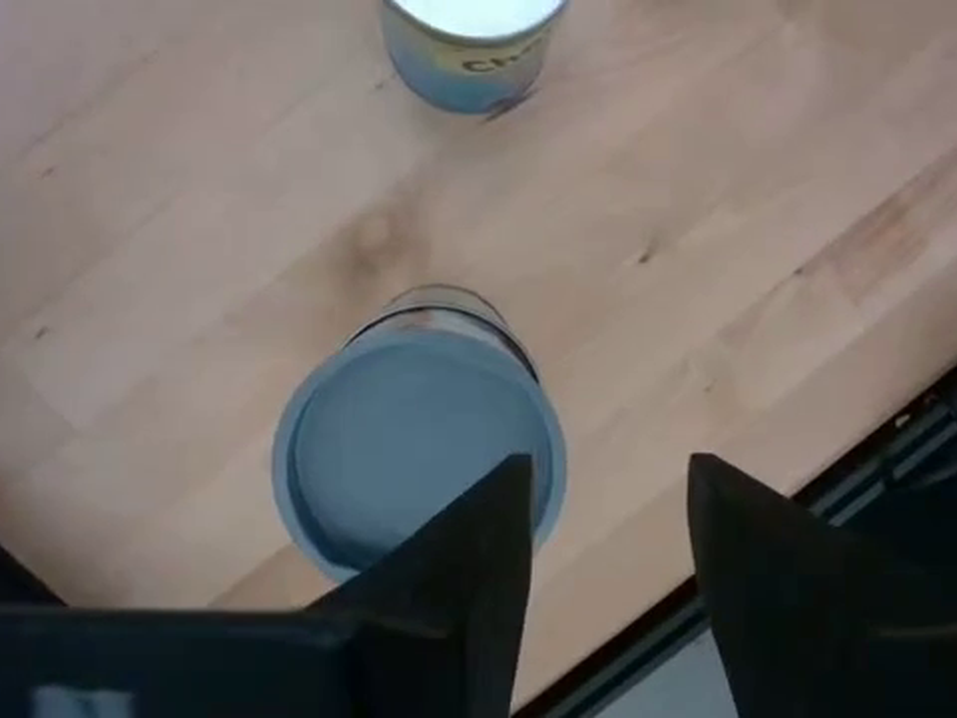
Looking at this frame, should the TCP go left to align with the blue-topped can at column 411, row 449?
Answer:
Yes
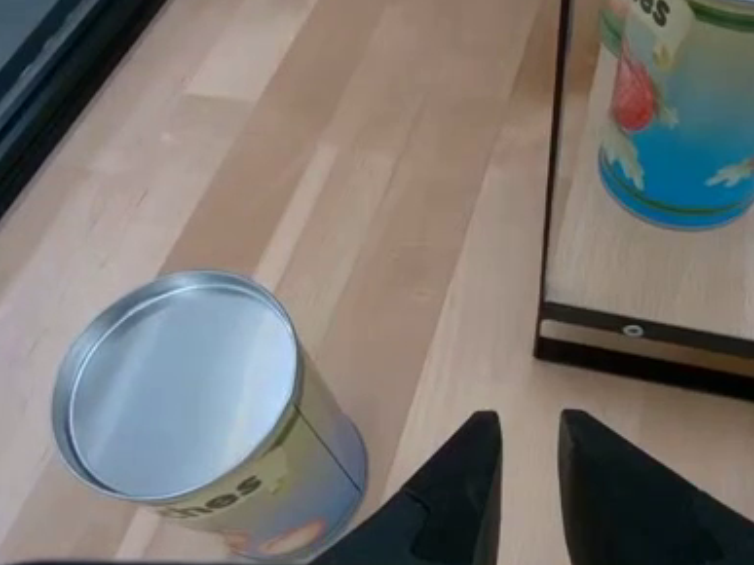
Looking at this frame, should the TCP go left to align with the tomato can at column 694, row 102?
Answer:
No
